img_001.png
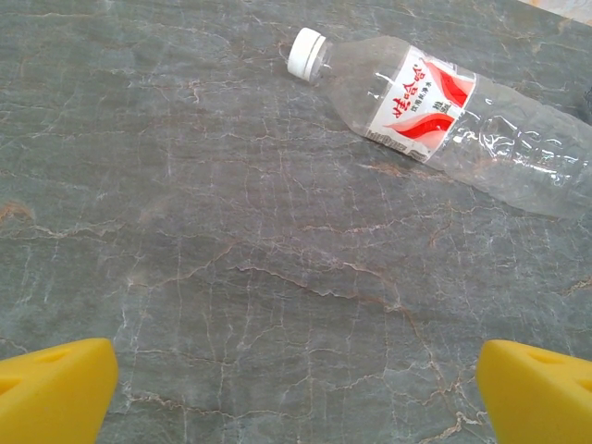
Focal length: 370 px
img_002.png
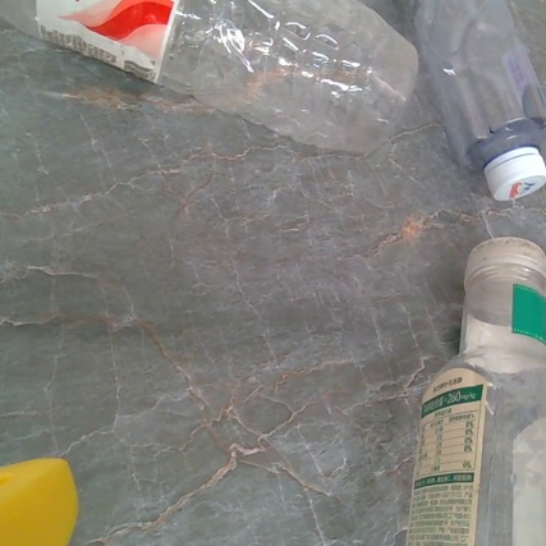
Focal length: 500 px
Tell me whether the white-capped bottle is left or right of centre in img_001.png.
Right.
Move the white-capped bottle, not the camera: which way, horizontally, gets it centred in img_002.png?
Left.
